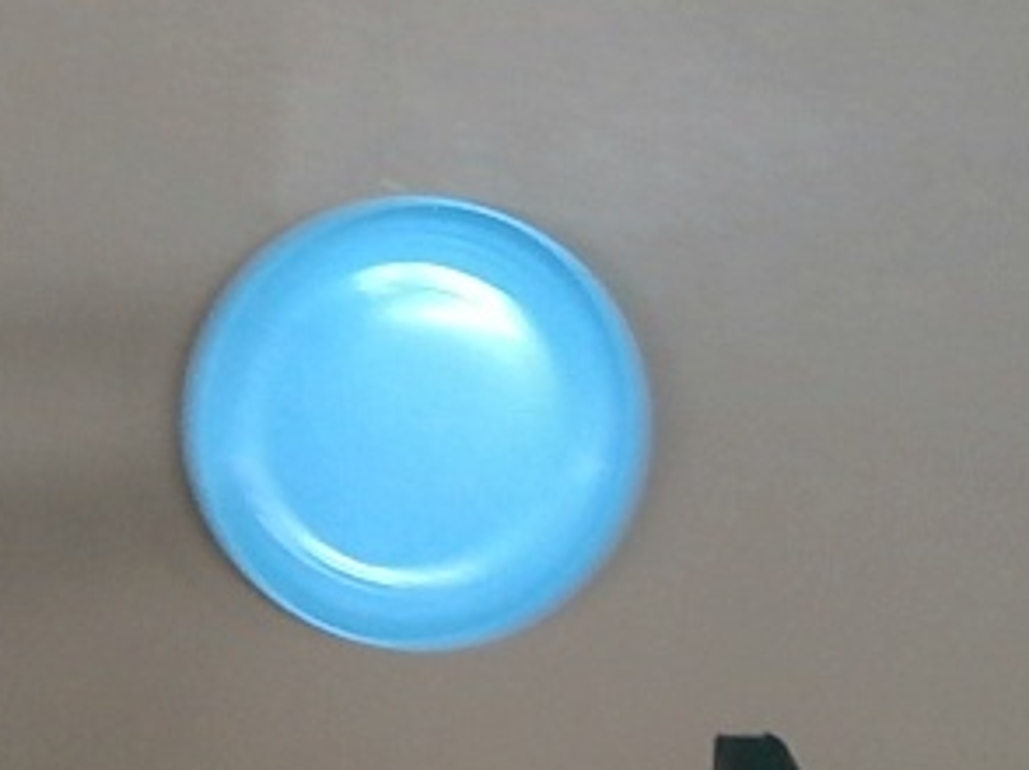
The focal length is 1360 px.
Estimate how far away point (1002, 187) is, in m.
0.61
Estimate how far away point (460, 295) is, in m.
0.60
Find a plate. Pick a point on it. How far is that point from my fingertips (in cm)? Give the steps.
Where the fingertips would meet: pixel (315, 761), depth ≈ 16.4 cm
Plate: pixel (414, 383), depth ≈ 60.1 cm
Ahead = object depth - fingertip depth = 60.1 - 16.4 = 43.7 cm
Right of the fingertips ≈ 1.5 cm
Down from the fingertips ≈ -0.9 cm
Distance = sqrt(ahead^2 + right^2 + down^2) = sqrt(43.7^2 + 1.5^2 + (-0.9)^2) = 43.7 cm
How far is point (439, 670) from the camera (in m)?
0.61
